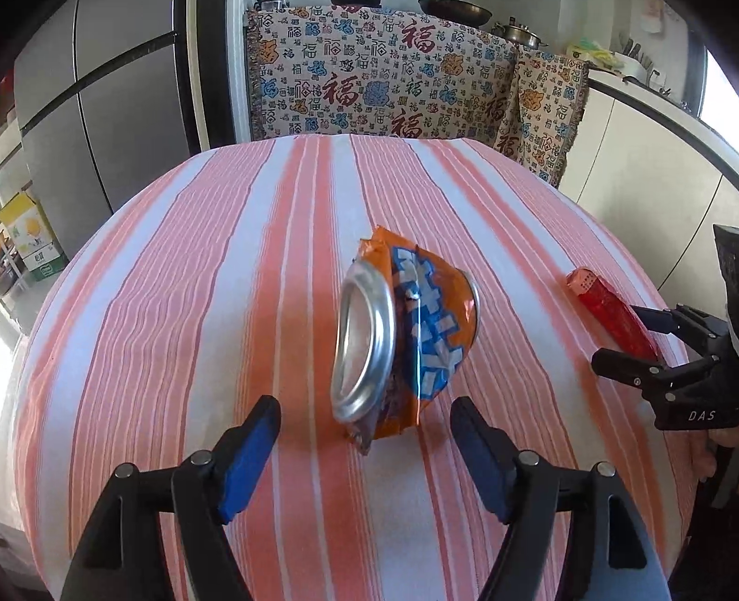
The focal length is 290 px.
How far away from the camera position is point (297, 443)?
0.358 ft

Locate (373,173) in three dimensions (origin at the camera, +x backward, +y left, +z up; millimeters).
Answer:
(-287, -5, 135)

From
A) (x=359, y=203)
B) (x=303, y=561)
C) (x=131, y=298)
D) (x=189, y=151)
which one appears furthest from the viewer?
(x=189, y=151)

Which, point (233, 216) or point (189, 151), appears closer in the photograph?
point (233, 216)

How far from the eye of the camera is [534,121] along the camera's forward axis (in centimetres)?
78.0

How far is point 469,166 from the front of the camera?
0.33m

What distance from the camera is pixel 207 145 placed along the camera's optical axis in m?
0.74

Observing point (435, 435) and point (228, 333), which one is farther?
point (228, 333)

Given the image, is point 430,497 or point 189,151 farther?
point 189,151

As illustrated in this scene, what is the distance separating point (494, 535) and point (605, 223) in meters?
0.97

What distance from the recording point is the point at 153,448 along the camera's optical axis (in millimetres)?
94

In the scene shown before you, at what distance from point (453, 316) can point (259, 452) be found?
0.09 metres

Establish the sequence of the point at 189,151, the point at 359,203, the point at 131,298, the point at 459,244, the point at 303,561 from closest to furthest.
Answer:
1. the point at 303,561
2. the point at 131,298
3. the point at 459,244
4. the point at 359,203
5. the point at 189,151

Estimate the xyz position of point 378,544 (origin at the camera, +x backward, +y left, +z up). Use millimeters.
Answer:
(-83, -4, -94)

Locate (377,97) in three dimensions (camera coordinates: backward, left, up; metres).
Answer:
(-0.808, -0.031, 0.693)

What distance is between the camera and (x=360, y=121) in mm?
868

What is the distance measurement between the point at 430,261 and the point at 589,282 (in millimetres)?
162

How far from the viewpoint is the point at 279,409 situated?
0.11 m

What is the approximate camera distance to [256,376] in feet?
0.42

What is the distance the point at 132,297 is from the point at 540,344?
268mm

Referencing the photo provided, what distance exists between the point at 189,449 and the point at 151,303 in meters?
0.10

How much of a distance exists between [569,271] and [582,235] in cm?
9.4

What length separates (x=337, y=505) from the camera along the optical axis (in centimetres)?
9.3
